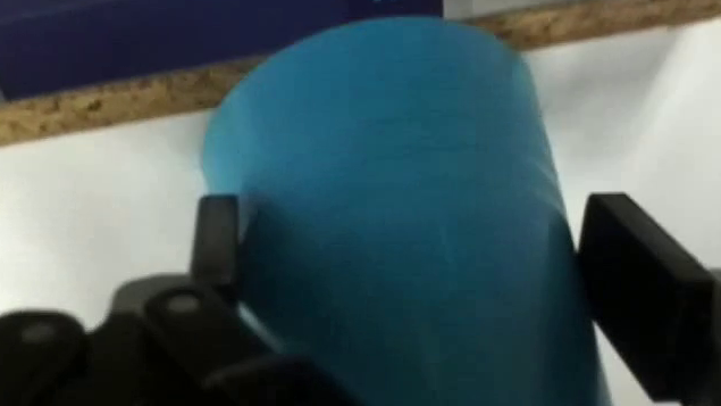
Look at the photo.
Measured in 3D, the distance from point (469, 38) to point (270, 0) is 160 mm.
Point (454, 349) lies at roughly 132 mm from the camera.
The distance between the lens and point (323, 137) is 155 mm.
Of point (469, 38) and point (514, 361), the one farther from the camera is point (469, 38).
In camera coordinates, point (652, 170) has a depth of 216 mm.
